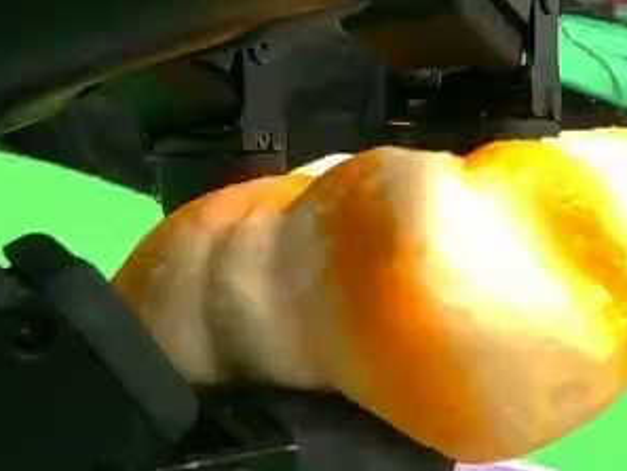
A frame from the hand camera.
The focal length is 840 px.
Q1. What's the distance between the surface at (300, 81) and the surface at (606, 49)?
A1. 30.7 centimeters

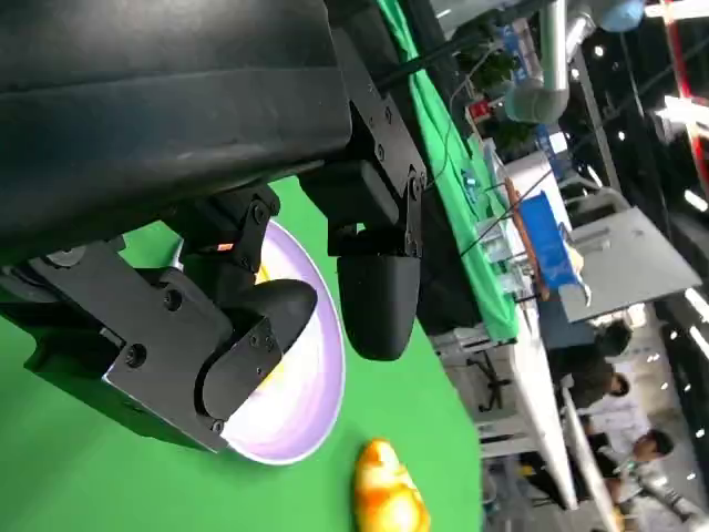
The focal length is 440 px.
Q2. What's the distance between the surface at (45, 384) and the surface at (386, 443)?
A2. 29.4 centimeters

